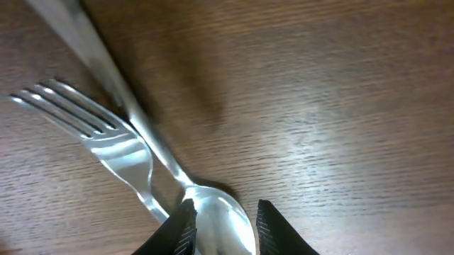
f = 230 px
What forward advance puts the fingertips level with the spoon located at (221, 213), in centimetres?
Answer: About 2.9cm
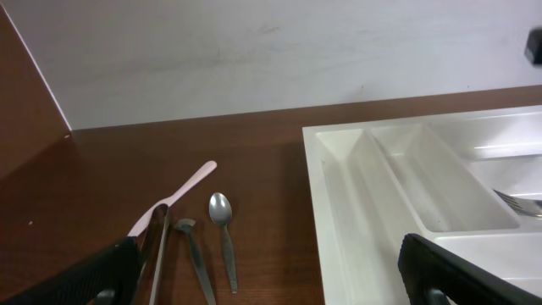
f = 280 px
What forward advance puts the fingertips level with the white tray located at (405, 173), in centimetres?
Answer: About 26.0cm
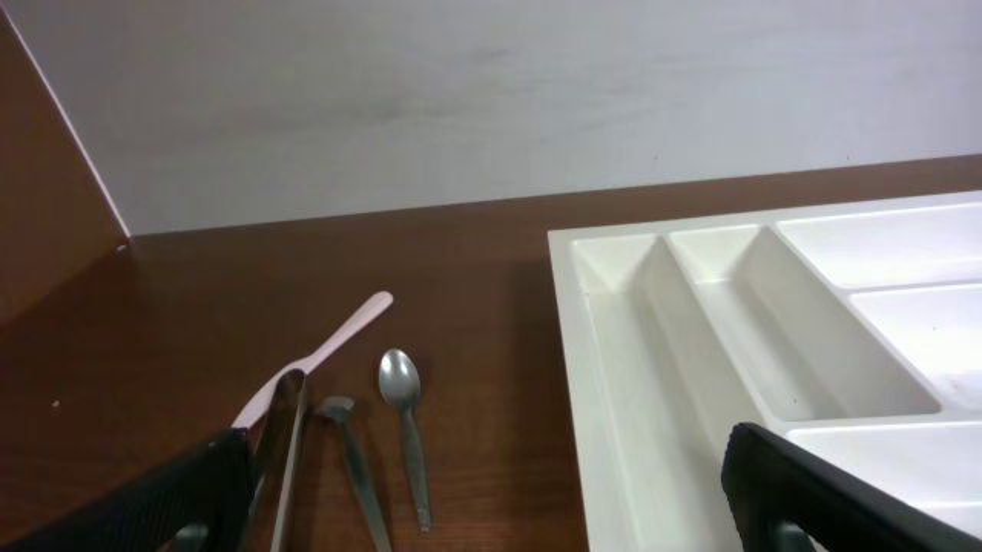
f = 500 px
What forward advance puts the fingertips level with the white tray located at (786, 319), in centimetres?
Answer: About 23.9cm
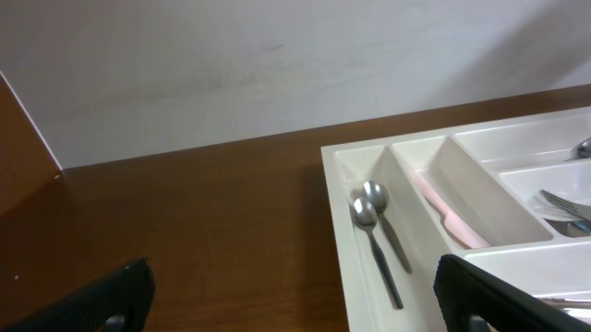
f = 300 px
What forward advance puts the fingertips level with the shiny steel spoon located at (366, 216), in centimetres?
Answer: About 21.2cm
